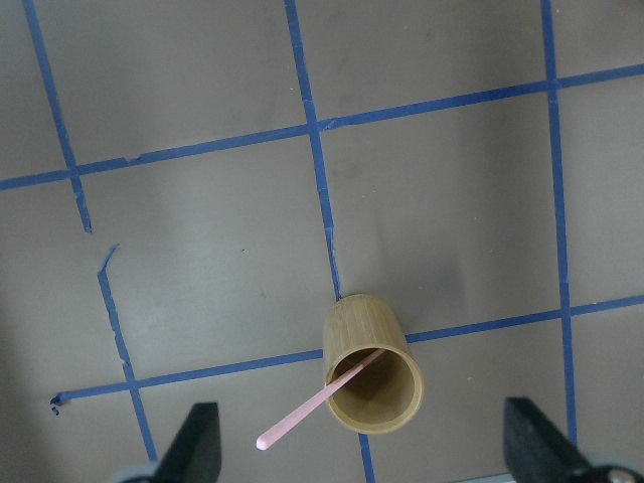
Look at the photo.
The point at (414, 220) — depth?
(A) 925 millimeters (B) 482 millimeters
B
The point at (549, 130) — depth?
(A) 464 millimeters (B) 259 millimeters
A
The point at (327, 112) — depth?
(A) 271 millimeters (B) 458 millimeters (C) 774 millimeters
B
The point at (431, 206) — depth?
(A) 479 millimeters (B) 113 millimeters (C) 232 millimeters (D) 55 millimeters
A
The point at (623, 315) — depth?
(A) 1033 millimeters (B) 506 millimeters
B
